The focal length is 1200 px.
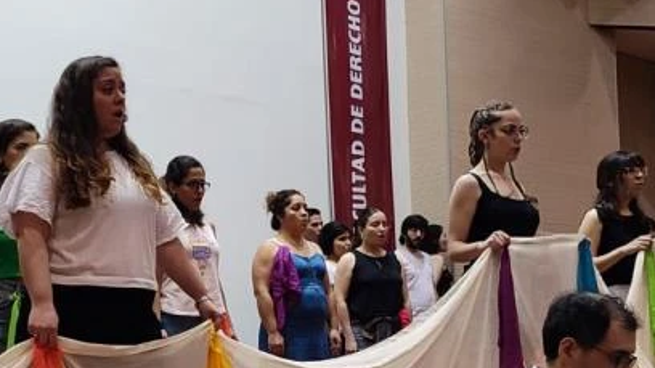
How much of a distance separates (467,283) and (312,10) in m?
4.23

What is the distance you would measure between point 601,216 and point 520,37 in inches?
169

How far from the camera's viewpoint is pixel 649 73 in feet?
37.8

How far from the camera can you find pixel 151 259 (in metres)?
2.99

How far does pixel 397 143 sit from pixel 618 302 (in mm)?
6086

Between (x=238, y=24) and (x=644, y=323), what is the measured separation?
11.8ft

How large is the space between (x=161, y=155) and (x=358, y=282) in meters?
1.56

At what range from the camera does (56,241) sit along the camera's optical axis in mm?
2853

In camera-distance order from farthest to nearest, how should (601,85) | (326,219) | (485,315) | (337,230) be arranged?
(601,85) > (326,219) > (337,230) > (485,315)

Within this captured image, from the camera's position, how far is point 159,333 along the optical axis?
309 centimetres

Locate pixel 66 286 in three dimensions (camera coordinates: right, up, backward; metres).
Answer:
(-0.63, -0.25, -2.86)

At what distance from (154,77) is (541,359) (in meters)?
3.56

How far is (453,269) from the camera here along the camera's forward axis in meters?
7.40

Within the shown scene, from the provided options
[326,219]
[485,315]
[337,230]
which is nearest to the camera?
[485,315]

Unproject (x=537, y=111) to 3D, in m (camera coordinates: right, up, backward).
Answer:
(1.49, 0.51, -9.01)

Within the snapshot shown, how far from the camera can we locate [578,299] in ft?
7.59

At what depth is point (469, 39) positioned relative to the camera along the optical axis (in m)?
8.60

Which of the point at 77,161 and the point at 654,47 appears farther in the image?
the point at 654,47

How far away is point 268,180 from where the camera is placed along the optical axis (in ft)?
24.6

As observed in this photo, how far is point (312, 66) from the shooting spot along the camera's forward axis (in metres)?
7.88

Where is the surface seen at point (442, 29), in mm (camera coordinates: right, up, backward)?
(763, 1040, -8441)

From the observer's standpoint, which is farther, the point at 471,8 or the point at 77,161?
the point at 471,8

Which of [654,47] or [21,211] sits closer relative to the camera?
[21,211]
